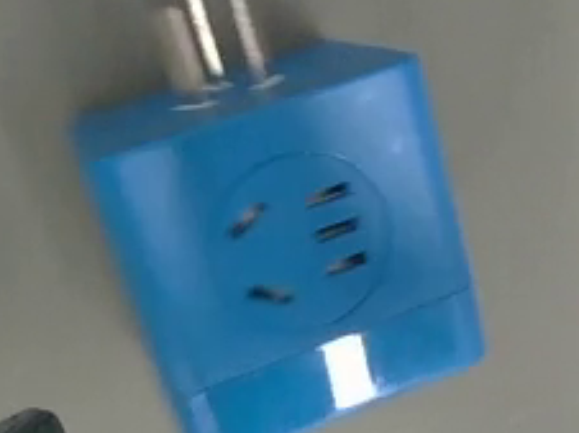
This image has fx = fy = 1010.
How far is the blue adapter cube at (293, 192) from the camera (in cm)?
17.1
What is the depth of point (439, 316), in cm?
18.3
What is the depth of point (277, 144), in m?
0.166
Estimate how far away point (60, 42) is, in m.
0.207
